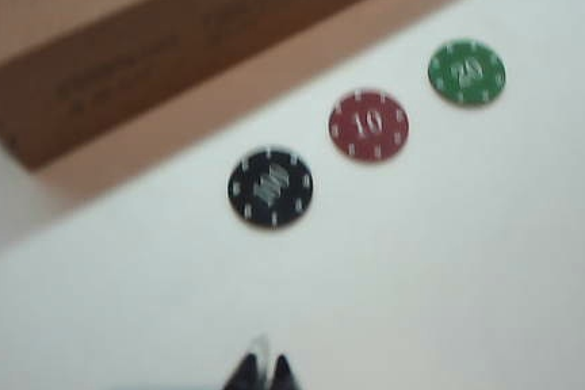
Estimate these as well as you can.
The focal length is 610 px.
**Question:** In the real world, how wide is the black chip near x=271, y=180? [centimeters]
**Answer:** 3.8 cm.

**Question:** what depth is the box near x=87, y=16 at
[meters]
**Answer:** 0.238 m.

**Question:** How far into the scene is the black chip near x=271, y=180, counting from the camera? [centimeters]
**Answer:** 27.8 cm.

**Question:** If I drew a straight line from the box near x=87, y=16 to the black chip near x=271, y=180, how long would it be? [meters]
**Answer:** 0.103 m.

